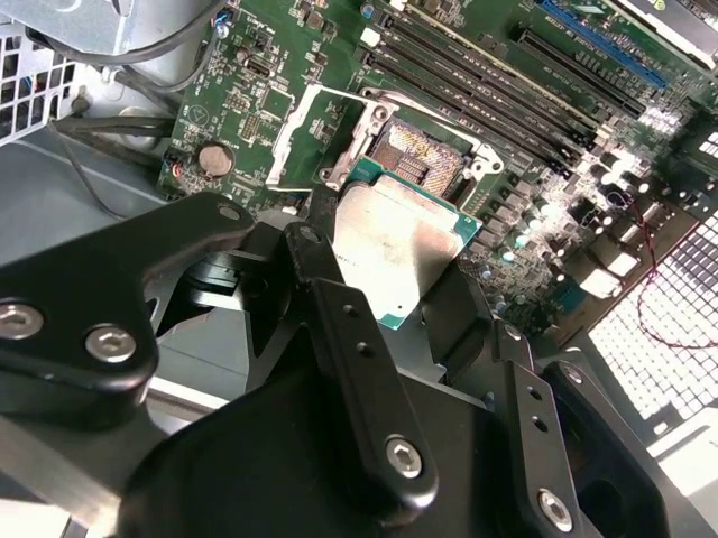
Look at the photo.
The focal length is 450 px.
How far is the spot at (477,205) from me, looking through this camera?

0.299 meters from the camera.

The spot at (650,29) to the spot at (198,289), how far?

My estimate is 0.212 meters.

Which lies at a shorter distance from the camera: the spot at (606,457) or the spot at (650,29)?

That would be the spot at (606,457).

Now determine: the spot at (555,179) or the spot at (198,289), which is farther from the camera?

The farther one is the spot at (555,179).

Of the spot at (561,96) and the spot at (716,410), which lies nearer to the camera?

The spot at (716,410) is closer to the camera.

